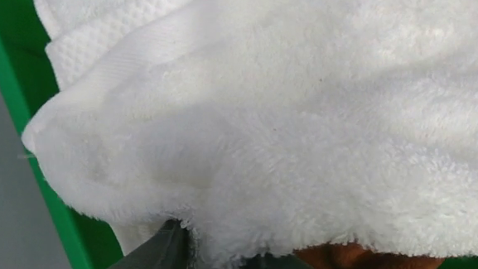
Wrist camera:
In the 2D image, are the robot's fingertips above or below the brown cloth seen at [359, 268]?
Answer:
above
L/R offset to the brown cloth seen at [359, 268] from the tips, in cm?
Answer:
right 6
